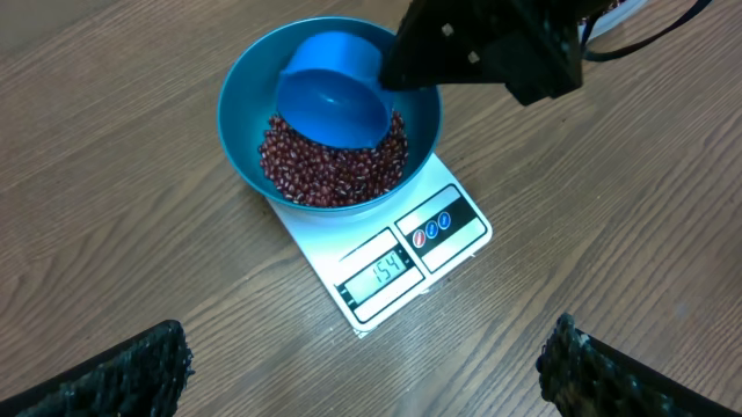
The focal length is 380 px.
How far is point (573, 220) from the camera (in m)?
0.360
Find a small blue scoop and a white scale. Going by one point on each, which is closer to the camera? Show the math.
Small blue scoop: pixel (333, 102), depth ≈ 28.5 cm
White scale: pixel (383, 250), depth ≈ 32.7 cm
Depths: 28.5 < 32.7
Closer: small blue scoop
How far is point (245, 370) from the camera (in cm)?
31.0
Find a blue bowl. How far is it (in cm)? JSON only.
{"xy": [246, 109], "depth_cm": 30.7}
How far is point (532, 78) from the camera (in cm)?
16.1
